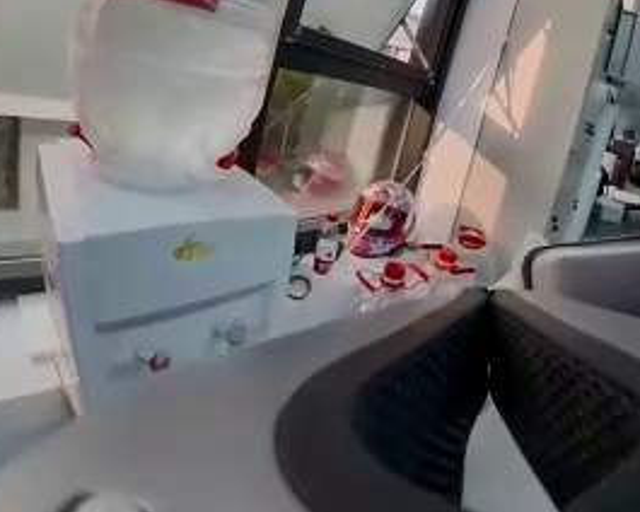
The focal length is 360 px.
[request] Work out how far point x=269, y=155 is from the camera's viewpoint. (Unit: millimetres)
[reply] About 1584 mm.
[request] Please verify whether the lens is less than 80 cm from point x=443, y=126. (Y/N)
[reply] N
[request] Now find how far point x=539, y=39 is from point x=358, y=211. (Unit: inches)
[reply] roughly 40.6 in
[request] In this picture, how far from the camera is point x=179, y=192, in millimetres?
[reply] 478 mm from the camera.
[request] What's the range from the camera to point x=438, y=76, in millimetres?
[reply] I'd say 1442 mm.
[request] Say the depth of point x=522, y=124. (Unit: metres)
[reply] Depth: 1.264 m.
